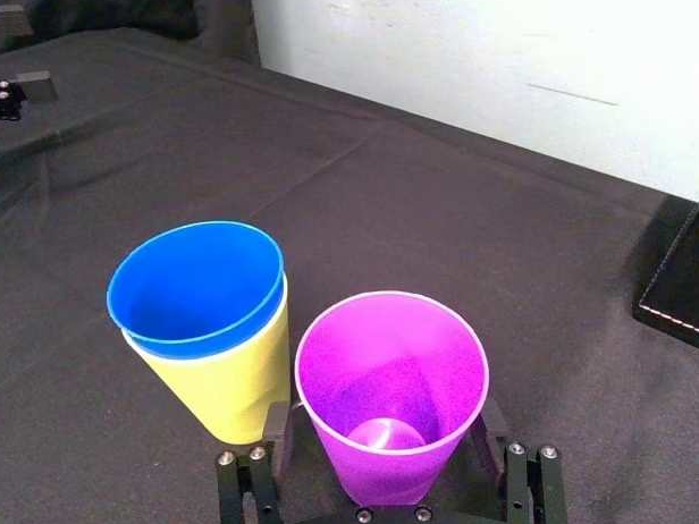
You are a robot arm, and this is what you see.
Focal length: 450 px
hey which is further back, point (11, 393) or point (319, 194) Point (319, 194).
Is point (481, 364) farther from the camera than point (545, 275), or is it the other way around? Point (545, 275).
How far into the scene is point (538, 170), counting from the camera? 14.9 inches.
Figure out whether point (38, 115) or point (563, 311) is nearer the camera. Point (563, 311).
